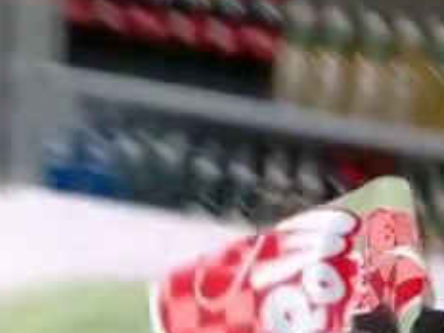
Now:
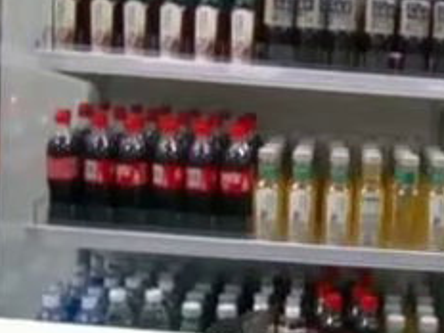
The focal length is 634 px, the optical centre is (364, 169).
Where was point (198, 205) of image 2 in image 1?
[218, 63]
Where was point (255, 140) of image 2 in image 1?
[286, 0]
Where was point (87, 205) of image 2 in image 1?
[96, 50]
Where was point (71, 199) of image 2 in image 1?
[80, 42]
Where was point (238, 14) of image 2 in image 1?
out of view
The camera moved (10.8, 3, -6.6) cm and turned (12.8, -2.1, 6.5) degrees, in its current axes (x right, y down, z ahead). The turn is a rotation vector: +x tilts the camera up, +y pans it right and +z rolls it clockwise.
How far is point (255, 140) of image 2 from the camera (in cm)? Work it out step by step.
Match in image 1: (286, 0)
Lens distortion: small
Corrected for the turn = (286, 0) rotated by (-12.8, 2.1, -6.5) degrees = (302, 154)
Shift in x = 302 - 255 = 47 px
Pixels from centre = 302 - 364 = -62 px
Depth = (focal length · move right - pixels from centre · move ahead) / shift = (634 · 10.8 - (-62) · (-6.6)) / 47 = (6847.2 - 409.2) / 47 = 6438 / 47 = 137.0 cm
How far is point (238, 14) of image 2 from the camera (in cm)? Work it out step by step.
Match in image 1: out of view, so can't triangulate
Depth ≈ 131.5 cm
